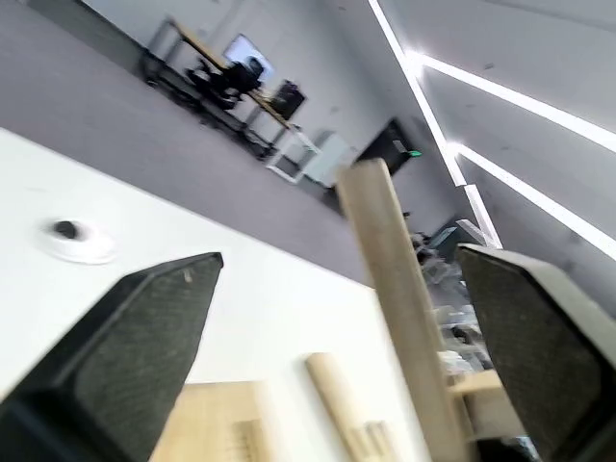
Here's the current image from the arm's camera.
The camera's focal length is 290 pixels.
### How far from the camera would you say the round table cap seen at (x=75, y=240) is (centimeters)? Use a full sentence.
Along the camera's viewing axis, the round table cap seen at (x=75, y=240) is 30.0 centimetres out.

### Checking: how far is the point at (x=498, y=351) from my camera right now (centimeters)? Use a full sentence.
Seen from the camera, the point at (x=498, y=351) lies at a depth of 7.6 centimetres.

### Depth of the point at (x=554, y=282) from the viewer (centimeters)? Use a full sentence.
The distance between the camera and the point at (x=554, y=282) comes out to 6.2 centimetres.

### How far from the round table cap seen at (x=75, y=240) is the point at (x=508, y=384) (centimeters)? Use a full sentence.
The point at (x=508, y=384) and the round table cap seen at (x=75, y=240) are 37.4 centimetres apart.

